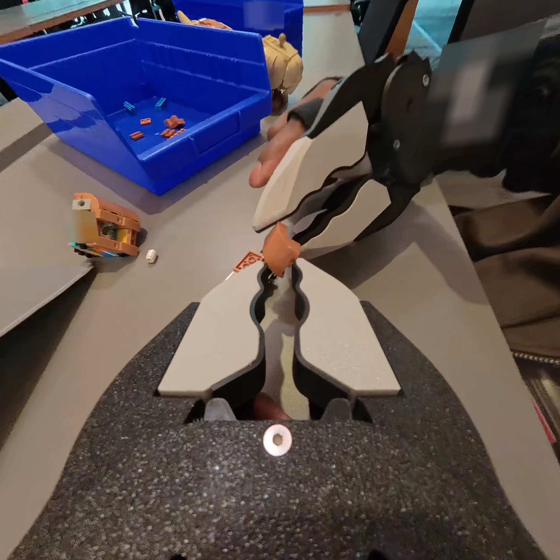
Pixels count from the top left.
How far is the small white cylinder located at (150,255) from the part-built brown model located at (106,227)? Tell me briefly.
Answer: About 1.7 inches, straight-line.
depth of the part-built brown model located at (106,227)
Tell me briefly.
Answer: Roughly 8.2 inches.
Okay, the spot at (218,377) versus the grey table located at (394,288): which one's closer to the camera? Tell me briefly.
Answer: The spot at (218,377) sits closer.
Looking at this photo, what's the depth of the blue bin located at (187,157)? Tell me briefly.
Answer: 10.3 inches from the camera.
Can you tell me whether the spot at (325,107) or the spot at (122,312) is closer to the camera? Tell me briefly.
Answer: The closer one is the spot at (325,107).
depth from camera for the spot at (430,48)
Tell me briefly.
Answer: I'd estimate 128.4 inches.
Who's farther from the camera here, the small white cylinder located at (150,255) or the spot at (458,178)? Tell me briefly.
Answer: That would be the spot at (458,178).
